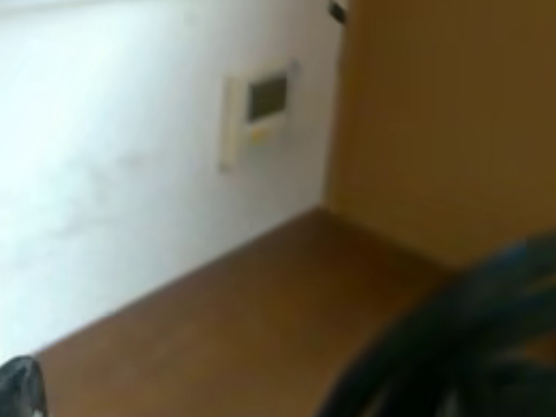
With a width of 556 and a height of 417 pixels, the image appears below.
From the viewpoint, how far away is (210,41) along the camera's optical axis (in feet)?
2.541

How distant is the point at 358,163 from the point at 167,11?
1.418 feet

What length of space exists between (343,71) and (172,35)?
13.86 inches

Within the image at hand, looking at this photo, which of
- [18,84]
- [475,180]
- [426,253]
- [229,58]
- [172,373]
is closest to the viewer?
[18,84]

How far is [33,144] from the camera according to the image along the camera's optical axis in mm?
639

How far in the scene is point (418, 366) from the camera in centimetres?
10.5

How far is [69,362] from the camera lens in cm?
74.1

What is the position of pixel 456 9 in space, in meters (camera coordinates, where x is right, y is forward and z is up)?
(0.227, 0.877, 0.255)

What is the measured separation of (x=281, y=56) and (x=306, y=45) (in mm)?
52

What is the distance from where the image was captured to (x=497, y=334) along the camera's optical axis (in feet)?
0.330

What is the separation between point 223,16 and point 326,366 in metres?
0.407

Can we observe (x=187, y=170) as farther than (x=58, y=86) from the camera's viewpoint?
Yes

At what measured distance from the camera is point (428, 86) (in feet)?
3.068

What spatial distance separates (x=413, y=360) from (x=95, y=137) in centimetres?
63.3

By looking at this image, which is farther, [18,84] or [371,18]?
[371,18]

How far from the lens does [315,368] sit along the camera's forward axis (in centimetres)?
77.2

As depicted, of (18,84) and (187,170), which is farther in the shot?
(187,170)

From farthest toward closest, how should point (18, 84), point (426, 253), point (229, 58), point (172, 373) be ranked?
point (426, 253), point (229, 58), point (172, 373), point (18, 84)

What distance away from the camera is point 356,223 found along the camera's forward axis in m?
1.070

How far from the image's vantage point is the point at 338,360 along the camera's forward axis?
31.15 inches

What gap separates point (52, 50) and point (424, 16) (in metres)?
0.505

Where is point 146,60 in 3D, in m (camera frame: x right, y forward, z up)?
(-0.137, 0.709, 0.154)

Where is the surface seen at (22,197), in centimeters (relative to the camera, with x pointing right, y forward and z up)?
(-24.4, 65.5, 1.1)
